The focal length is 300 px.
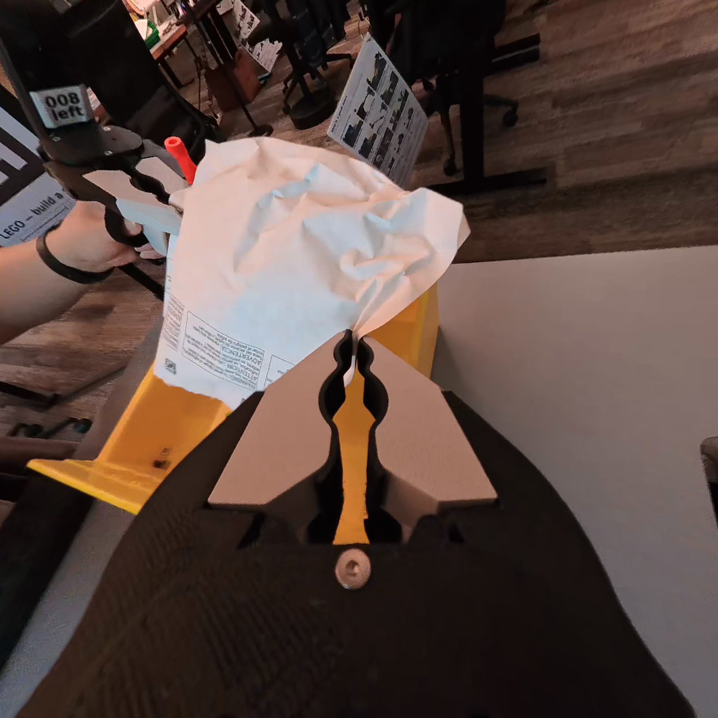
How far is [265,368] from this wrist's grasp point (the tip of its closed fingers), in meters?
0.06

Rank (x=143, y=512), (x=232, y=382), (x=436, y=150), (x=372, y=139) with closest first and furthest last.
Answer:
(x=143, y=512) → (x=232, y=382) → (x=372, y=139) → (x=436, y=150)

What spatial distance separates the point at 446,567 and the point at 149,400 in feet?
1.11

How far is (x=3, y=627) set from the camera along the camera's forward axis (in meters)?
0.27

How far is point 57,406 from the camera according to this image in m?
1.69

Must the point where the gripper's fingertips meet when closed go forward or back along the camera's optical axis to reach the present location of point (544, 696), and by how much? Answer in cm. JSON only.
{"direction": "back", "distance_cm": 11.5}

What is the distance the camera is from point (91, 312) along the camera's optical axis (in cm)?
207.8

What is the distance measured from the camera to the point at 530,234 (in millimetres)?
1160

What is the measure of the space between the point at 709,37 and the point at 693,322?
2.18 metres

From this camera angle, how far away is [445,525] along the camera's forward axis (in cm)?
6.0

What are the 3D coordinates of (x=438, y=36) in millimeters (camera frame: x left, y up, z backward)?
(-289, 1178, -1100)

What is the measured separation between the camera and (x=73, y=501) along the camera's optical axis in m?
0.31

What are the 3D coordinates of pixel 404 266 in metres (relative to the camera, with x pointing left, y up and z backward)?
(-0.020, 0.041, -0.133)

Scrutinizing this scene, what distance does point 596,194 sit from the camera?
1.14 meters

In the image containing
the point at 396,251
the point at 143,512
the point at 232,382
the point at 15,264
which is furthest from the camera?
the point at 15,264

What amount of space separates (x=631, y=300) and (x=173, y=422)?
436 mm

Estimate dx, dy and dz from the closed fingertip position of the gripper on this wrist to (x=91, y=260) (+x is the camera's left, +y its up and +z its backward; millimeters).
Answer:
(270, 88, -154)

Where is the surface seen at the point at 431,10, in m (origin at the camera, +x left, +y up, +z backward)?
(-0.261, 1.250, -1.081)

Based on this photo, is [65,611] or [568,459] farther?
[65,611]

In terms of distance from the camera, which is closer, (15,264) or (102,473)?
(102,473)

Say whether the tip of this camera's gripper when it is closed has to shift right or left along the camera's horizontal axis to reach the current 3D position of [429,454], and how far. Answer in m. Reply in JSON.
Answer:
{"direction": "right", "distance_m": 0.019}

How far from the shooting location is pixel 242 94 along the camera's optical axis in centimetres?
292.4

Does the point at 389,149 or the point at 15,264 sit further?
the point at 389,149

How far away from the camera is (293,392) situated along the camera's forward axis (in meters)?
0.10

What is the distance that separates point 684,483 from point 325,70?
368.5cm

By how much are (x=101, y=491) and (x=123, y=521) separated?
0.15 m

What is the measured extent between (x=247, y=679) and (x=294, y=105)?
310.1 cm
